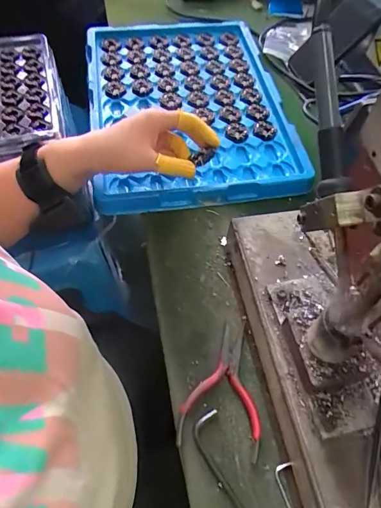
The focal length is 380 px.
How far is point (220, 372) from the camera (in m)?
0.34
